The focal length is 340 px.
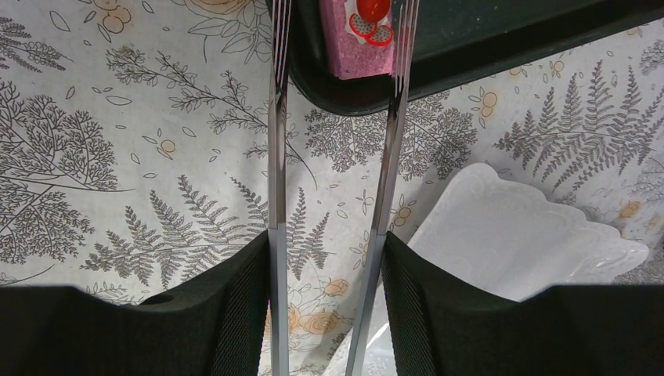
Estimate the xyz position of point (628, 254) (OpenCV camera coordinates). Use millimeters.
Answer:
(269, 57, 304)

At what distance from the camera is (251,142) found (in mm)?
198

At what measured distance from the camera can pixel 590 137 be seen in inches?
10.24

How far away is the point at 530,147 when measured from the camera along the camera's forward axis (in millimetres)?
250

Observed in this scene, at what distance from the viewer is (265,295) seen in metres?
0.118

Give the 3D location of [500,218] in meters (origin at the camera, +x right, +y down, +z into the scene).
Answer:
(0.133, 0.021, 0.267)

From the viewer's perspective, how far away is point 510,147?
0.807 ft

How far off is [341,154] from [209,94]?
0.278 feet

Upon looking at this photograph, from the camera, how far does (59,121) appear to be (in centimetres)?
16.9

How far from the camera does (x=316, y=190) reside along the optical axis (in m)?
0.224

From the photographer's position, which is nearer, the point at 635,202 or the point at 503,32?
the point at 503,32

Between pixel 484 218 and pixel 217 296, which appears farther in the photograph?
pixel 484 218

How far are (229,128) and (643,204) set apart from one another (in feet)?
1.235

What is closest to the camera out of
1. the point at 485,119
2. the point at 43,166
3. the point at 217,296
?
the point at 217,296

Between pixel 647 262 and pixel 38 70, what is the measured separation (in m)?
0.539

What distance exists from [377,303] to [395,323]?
17.7 centimetres

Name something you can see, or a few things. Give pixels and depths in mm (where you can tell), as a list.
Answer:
- red topping [373, 10]
- black tray [470, 55]: 194 mm

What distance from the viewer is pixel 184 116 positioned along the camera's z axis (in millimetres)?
183
